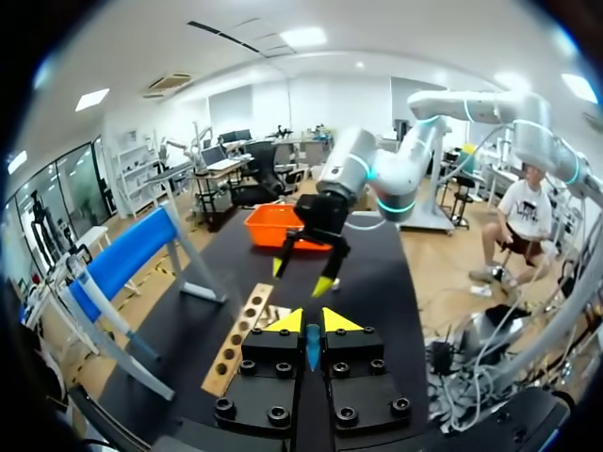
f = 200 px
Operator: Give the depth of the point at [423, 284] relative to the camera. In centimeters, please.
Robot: Approximately 143.0 centimeters.
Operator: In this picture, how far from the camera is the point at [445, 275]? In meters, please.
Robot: Approximately 1.482 meters.
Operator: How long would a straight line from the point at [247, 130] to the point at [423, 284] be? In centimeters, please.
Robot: Approximately 546.3 centimeters.
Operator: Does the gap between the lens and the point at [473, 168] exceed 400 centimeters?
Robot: No.
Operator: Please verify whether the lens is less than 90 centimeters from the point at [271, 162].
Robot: No.
